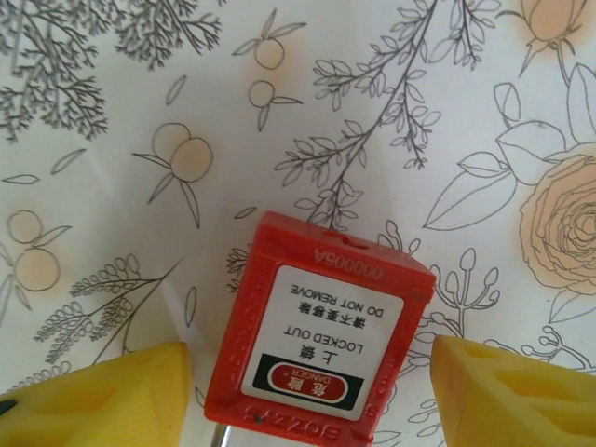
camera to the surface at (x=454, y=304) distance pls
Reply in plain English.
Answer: From where the picture was taken, the surface at (x=454, y=304) is about 9.7 centimeters away.
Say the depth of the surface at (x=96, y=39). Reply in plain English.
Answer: The distance between the lens and the surface at (x=96, y=39) is 8.0 centimeters.
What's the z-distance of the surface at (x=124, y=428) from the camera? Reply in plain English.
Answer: The surface at (x=124, y=428) is at a depth of 6.3 centimeters.
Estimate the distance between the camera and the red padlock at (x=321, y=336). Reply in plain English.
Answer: From where the picture was taken, the red padlock at (x=321, y=336) is about 7.5 centimeters away.
